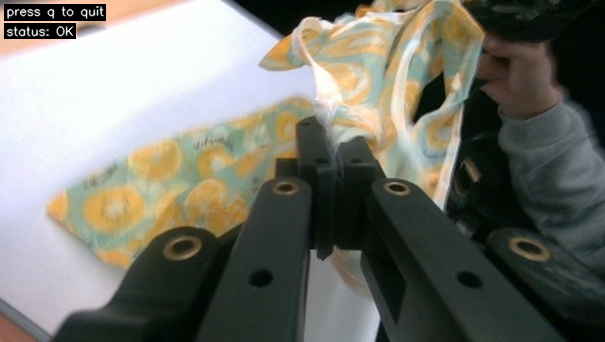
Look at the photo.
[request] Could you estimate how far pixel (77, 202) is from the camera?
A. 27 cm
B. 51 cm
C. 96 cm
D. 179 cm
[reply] A.
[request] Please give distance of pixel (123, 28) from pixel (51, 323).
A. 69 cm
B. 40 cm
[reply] B.
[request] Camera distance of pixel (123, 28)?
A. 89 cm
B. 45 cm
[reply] B.
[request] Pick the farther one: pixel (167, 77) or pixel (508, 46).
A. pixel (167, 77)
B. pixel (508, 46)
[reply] A.
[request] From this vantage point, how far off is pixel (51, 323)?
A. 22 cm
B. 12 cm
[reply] A.
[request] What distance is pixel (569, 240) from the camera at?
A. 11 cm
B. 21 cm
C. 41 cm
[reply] C.
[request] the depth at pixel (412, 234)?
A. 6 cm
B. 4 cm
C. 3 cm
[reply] A.
